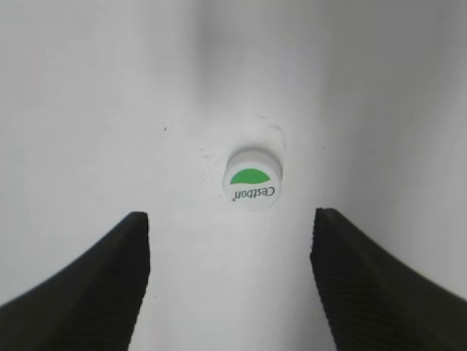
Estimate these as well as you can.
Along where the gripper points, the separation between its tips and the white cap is 6.3 cm.
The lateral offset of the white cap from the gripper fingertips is 1.2 cm to the right.
